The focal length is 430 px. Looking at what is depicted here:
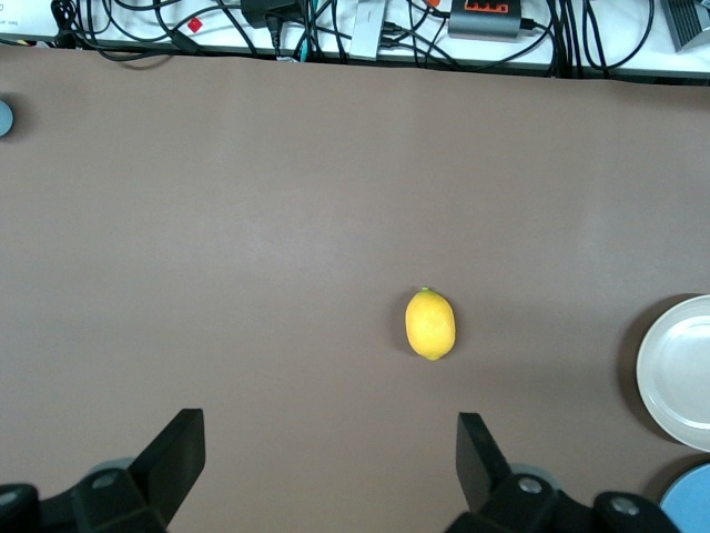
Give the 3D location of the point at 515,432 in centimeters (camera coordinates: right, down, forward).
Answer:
(21.2, 21.8, 57.8)

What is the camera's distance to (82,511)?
0.09 meters

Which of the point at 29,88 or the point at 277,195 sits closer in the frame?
the point at 277,195

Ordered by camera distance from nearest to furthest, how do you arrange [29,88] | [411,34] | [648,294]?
[648,294], [411,34], [29,88]

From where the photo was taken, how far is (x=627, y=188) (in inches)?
22.41

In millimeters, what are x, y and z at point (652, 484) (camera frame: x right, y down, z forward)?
(387, 280, 560)

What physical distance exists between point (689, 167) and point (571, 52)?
0.22m

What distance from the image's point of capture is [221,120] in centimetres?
62.4

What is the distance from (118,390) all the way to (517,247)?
610 mm

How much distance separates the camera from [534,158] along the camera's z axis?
0.58 m

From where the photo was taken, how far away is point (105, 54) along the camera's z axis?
63.6cm

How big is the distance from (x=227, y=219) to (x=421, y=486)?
463 millimetres

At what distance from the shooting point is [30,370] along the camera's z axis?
645 millimetres

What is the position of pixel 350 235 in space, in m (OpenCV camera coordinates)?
(-0.012, -0.049, 0.603)

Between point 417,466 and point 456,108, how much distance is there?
0.50 m

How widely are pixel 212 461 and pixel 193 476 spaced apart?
1.767 ft

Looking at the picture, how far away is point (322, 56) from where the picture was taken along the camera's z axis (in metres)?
0.63

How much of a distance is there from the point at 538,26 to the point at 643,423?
550mm

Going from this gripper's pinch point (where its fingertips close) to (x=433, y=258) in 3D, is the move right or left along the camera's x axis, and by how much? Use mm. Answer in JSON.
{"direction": "right", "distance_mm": 113}

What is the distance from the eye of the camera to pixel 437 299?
1.799ft

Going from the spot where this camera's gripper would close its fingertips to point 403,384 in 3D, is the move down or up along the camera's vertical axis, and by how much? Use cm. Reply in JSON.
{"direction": "down", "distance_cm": 9.4}

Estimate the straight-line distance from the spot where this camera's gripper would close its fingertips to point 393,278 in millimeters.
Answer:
440

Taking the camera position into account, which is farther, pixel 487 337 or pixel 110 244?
pixel 110 244

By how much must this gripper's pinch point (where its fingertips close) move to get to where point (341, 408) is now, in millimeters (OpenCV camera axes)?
(-14, 129, 436)

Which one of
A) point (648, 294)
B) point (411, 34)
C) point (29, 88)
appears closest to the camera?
point (648, 294)

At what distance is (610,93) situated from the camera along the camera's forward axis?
1.882ft
